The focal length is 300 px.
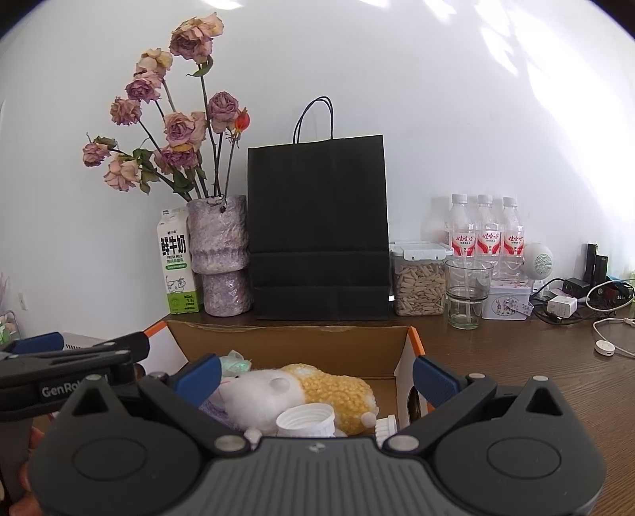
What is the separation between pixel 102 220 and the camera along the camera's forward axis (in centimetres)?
69.4

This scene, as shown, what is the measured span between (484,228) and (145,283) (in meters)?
0.848

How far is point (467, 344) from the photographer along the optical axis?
1.328 feet

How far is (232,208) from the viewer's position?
0.533m

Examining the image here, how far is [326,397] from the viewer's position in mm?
234

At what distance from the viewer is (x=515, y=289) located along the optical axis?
453 mm

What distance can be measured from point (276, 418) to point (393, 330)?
0.572 ft

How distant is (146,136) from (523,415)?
0.859 m

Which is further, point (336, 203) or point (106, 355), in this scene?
point (336, 203)

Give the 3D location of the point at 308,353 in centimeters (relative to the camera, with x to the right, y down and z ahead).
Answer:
(-1.1, 8.1, 34.9)

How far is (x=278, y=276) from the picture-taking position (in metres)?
0.541

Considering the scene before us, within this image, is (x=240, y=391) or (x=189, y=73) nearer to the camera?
(x=240, y=391)

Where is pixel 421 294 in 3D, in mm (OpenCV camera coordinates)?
(188, 15, 515)

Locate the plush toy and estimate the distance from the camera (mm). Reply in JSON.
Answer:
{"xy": [301, 393], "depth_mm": 229}

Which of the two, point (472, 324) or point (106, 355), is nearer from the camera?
point (106, 355)

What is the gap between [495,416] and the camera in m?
0.075

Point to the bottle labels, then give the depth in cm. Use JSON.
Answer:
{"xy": [486, 240], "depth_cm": 52.1}

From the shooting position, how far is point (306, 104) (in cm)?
54.4

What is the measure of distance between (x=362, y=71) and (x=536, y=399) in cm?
66.2

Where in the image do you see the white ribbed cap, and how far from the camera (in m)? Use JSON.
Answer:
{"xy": [306, 422], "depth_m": 0.185}
